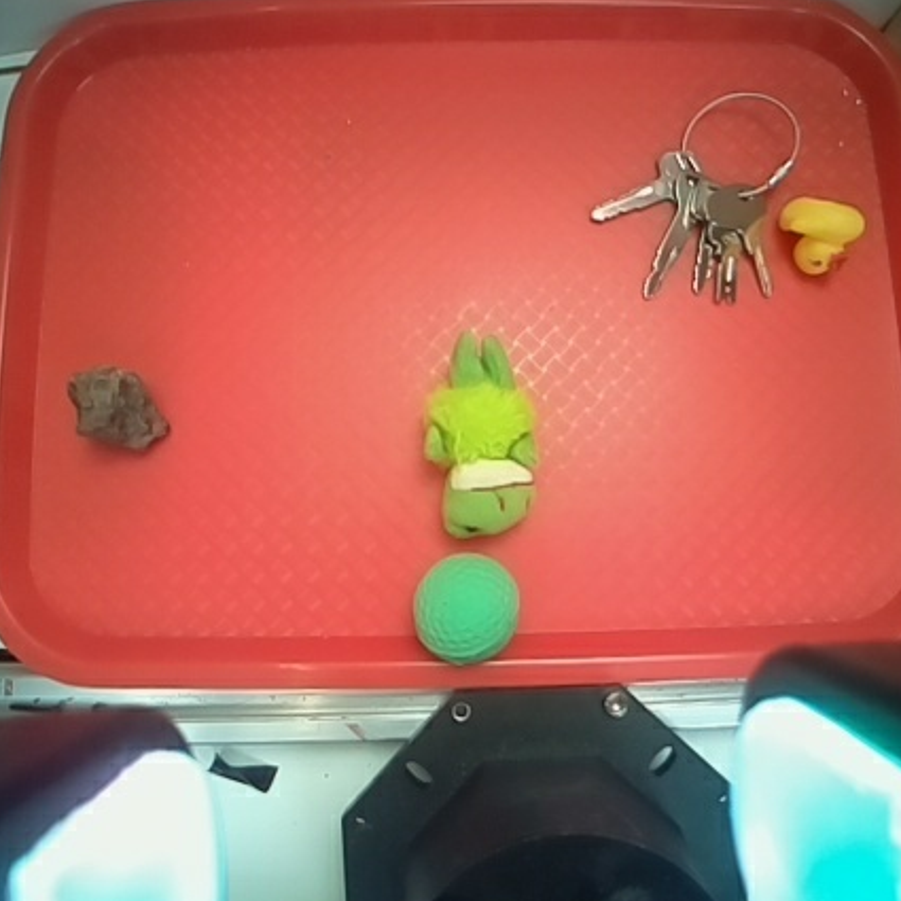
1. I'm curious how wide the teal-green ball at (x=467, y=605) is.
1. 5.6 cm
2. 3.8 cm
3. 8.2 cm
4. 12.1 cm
2.
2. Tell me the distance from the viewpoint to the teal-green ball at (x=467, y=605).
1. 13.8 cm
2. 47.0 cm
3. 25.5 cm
3.
